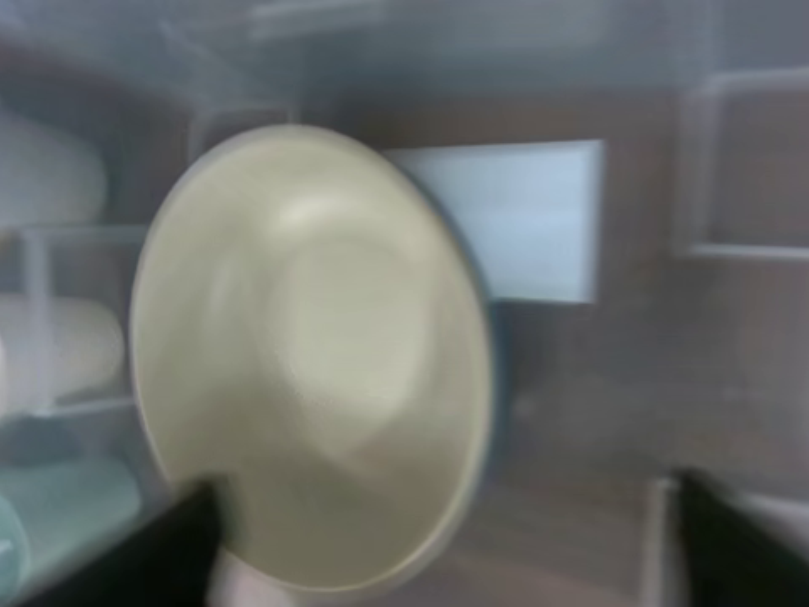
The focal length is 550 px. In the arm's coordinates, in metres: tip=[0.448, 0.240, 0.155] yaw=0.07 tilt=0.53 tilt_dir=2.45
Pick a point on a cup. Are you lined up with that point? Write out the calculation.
Cup: pixel (5, 176)
Going straight down, the gripper lands at: (582, 356)
Offset right in the picture ≈ -0.305 m
Offset up in the picture ≈ 0.089 m
Picture right, in the arm's axes = (cos(yaw), sin(yaw)) = (cos(0.07), sin(0.07)) = (0.998, 0.070)
Picture up, in the arm's axes = (-sin(yaw), cos(yaw)) = (-0.070, 0.998)
Move = offset right · picture right + offset up · picture up = -0.305 · (0.998, 0.070) + 0.089 · (-0.070, 0.998) = (-0.311, 0.067) m
New position = tip + move = (0.448, 0.240) + (-0.311, 0.067) = (0.137, 0.307) m
Length of the move = √((-0.311)² + 0.067²) = 0.318 m
Lined up (within 0.02 m)? 0.318 ≥ 0.02, so no
